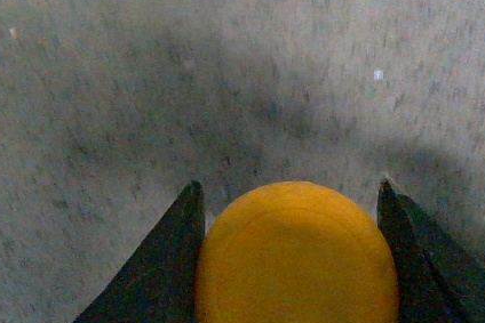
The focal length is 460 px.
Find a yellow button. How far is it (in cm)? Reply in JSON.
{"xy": [297, 287], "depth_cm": 7.9}
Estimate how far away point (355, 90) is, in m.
0.215
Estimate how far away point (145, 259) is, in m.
0.073
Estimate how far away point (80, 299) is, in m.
0.185
